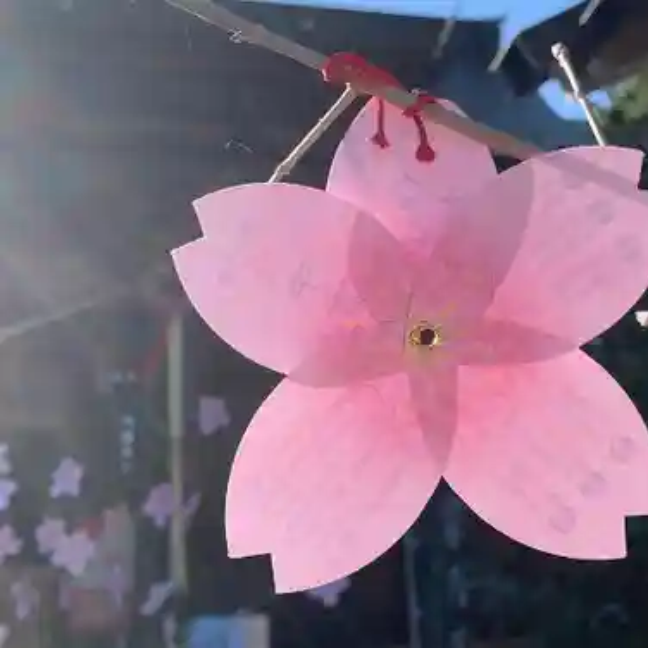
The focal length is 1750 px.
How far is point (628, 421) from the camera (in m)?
0.367
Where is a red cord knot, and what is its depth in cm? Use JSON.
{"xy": [380, 80], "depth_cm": 34.6}
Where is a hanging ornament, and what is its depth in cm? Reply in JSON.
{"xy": [433, 345], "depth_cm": 36.9}
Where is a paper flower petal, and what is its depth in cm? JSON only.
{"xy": [554, 243], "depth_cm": 36.2}
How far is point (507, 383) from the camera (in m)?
0.371
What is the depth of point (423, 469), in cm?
37.2
